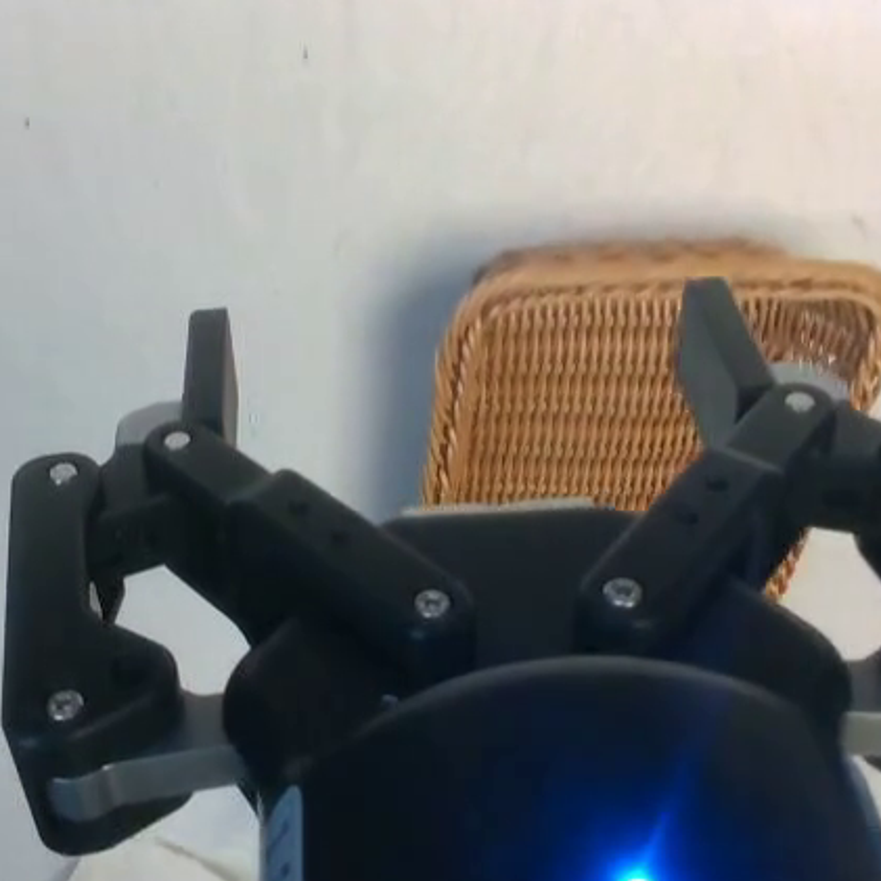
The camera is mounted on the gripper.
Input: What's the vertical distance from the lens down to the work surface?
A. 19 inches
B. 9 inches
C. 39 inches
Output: A
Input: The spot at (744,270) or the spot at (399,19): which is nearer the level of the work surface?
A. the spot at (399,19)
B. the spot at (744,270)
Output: A
